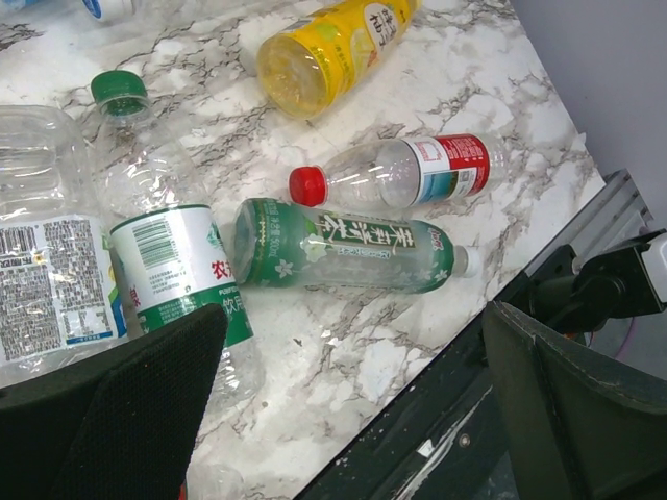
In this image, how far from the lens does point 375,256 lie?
0.344m

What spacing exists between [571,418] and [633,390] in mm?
15

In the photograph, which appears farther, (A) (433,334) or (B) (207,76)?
(A) (433,334)

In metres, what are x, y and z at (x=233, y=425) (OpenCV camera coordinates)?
(-0.071, 0.127, 0.331)

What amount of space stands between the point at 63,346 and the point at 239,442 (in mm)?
144

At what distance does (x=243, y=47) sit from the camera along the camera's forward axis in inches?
15.80

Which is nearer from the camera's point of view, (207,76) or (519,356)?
(519,356)

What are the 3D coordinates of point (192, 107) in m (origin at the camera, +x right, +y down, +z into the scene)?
(-0.110, -0.112, 0.369)

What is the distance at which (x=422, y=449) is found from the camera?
1.294ft

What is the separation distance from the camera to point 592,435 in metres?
0.075

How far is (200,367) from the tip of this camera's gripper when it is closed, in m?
0.049

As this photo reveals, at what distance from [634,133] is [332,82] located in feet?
1.639

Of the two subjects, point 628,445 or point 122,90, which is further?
point 122,90

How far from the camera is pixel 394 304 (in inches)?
16.33

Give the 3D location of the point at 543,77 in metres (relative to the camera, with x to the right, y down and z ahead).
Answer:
(0.294, -0.242, 0.607)

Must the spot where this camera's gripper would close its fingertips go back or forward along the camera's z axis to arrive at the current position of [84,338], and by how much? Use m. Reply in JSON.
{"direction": "forward", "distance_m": 0.099}

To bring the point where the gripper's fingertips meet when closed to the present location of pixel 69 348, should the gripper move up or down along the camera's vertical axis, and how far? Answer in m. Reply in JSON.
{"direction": "down", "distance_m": 0.030}

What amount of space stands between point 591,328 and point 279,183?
32.0 cm

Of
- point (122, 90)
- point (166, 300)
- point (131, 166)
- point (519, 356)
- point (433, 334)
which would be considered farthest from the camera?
point (433, 334)

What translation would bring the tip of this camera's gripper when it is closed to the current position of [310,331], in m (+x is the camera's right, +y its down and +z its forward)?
(-0.025, 0.047, 0.224)

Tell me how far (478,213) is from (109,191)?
0.356 meters

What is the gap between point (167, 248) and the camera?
27.7cm

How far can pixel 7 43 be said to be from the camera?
321mm

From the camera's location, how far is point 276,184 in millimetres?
387

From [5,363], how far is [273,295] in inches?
6.89

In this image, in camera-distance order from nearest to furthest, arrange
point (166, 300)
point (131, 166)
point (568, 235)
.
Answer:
point (166, 300) → point (131, 166) → point (568, 235)

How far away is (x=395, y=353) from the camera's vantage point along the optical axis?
40.4 centimetres
